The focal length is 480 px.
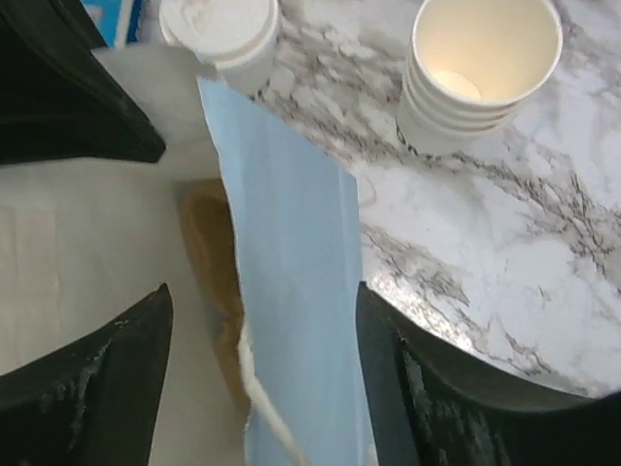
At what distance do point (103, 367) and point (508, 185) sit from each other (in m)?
0.428

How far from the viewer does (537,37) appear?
1.006 feet

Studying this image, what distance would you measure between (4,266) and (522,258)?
0.403 m

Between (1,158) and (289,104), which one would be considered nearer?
(1,158)

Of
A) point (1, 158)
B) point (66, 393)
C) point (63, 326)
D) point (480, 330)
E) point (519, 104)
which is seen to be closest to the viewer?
point (66, 393)

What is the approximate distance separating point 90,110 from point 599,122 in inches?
18.05

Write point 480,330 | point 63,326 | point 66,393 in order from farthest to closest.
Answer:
point 480,330 > point 63,326 > point 66,393

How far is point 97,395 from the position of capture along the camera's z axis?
8.4 cm

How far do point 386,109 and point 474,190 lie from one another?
0.111 metres

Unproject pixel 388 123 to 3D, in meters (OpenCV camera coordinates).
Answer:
(0.073, -0.103, 0.456)

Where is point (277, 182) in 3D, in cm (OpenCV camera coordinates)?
(-1.3, -1.9, 18.5)

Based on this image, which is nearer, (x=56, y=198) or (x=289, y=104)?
(x=56, y=198)

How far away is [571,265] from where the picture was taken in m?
0.438

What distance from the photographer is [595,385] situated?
423 millimetres

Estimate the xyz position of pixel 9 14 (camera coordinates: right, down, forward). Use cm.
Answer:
(-7.3, -5.3, 11.1)

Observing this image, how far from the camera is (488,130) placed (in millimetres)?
342

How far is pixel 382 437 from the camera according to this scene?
0.362 ft

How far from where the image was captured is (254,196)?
0.508 feet

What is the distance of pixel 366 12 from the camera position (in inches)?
18.58

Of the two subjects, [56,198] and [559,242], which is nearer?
[56,198]

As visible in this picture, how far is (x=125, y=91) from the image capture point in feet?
0.536

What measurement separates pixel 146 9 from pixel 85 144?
0.352 m

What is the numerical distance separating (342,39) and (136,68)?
1.152 ft
